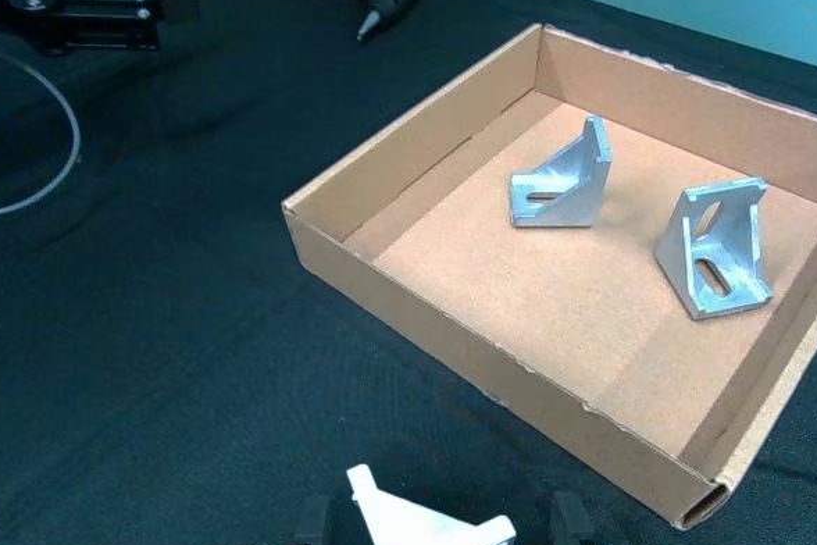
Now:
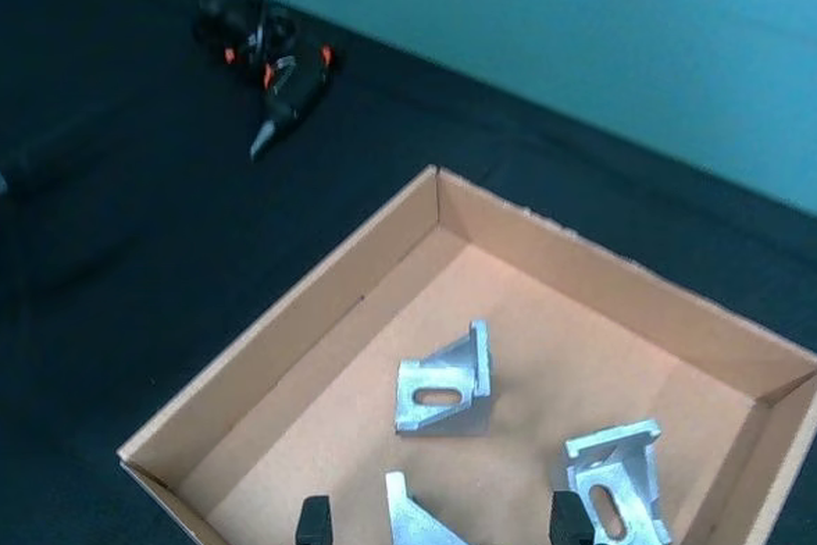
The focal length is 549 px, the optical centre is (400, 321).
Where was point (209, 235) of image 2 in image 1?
[324, 96]
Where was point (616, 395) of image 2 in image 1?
hidden
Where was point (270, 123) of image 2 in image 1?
[375, 11]
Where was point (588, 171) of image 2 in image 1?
[667, 53]
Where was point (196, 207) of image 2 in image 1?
[311, 77]
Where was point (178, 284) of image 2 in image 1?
[301, 128]
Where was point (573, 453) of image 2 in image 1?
[692, 198]
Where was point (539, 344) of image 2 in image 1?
[635, 170]
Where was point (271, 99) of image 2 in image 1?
out of view
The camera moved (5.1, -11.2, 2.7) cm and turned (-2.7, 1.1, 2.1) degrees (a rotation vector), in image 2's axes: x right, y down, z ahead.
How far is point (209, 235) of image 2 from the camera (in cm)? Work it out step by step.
In image 1: (324, 96)
Lens distortion: small
With the camera's turn undone = (324, 96) rotated by (2.7, -1.1, -2.1) degrees = (303, 68)
Parallax in y = 68 - 235 = -167 px
Pixels from centre = 68 - 321 = -253 px
Depth = (focal length × move down - pixels from centre × move ahead) / parallax = (549 × (-11.2) - (-253) × 2.7) / (-167) = (-6148.8 - (-683.1)) / (-167) = -5465.7 / (-167) = 32.7 cm
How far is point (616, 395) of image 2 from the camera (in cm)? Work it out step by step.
In image 1: hidden, so can't triangulate
Depth ≈ 25.1 cm
